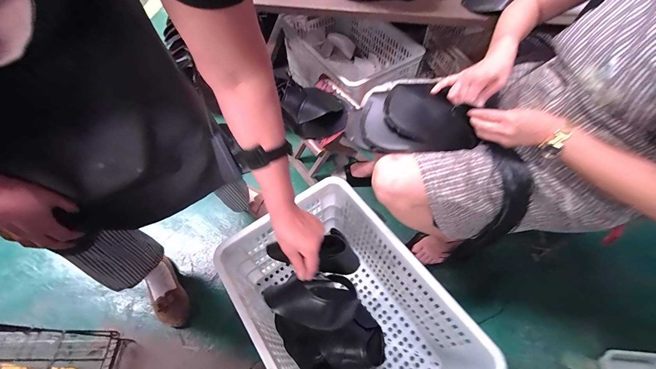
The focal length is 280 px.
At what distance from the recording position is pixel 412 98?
1.864ft

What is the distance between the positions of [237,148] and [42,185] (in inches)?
12.00

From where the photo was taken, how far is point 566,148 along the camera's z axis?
0.47 m

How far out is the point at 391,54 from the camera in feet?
3.79

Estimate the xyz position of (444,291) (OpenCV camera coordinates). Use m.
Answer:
(0.233, 0.214, 0.569)

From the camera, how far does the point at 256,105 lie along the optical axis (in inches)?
13.73

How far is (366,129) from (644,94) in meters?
0.41

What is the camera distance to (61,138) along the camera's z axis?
436 millimetres

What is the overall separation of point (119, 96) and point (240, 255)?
415 millimetres

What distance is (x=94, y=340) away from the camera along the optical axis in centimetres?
77.7

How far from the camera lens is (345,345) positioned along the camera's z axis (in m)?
0.69

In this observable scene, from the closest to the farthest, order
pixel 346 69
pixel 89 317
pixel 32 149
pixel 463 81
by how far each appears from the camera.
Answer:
pixel 32 149
pixel 463 81
pixel 89 317
pixel 346 69

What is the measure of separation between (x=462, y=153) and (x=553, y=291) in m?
0.59

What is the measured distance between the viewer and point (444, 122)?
562mm

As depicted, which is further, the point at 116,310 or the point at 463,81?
the point at 116,310

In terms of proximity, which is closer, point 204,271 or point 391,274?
point 391,274

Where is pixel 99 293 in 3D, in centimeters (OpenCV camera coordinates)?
(-69.0, 33.0, 85.9)

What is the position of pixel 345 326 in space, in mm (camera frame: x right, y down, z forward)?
(45, 359, 719)

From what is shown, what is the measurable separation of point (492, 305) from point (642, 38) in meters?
0.67

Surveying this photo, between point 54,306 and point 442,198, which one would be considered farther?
point 54,306

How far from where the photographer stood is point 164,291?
0.79m

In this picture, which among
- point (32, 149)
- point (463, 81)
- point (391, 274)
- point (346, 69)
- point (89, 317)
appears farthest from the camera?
point (346, 69)

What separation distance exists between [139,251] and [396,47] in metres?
1.09
